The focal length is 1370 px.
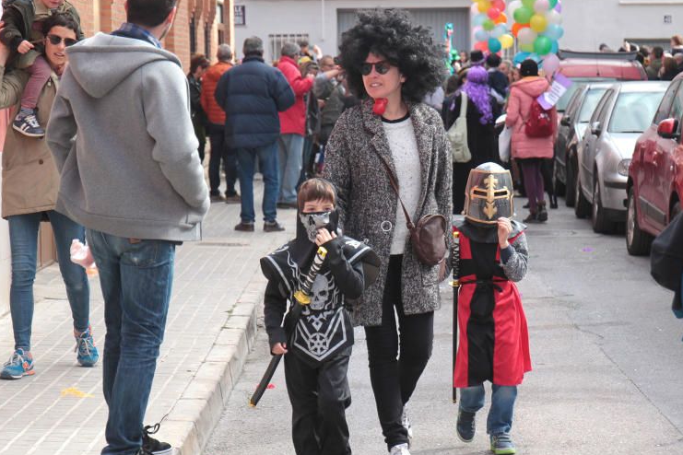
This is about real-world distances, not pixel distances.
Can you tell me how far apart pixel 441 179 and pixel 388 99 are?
38 cm

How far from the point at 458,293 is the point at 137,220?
154 centimetres

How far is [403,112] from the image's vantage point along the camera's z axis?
18.0 ft

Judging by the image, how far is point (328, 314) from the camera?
5213 mm

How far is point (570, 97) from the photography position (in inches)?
831

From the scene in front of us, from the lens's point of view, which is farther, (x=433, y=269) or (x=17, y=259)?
(x=17, y=259)

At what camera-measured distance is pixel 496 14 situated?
2330 centimetres

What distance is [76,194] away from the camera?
5.11 metres

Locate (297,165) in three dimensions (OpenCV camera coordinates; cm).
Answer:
(-51, -72, 1591)

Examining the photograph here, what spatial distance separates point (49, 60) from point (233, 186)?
1058 cm

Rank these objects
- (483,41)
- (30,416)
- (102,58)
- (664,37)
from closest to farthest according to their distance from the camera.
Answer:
(102,58), (30,416), (483,41), (664,37)

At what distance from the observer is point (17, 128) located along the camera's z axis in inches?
269

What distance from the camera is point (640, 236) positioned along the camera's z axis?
40.8 ft

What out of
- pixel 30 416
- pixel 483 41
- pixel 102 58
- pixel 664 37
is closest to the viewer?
pixel 102 58

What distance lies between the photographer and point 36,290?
9.56 metres

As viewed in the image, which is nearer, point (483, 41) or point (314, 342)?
point (314, 342)

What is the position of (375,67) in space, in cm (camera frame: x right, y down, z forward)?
(13, -63, 539)

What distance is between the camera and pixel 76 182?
5.14 m

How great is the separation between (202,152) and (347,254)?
13.3 meters

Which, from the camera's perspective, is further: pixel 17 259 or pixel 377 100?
pixel 17 259

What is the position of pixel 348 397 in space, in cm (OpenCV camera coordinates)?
(3, 65, 528)

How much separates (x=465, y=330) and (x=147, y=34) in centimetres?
181

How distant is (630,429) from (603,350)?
200 cm
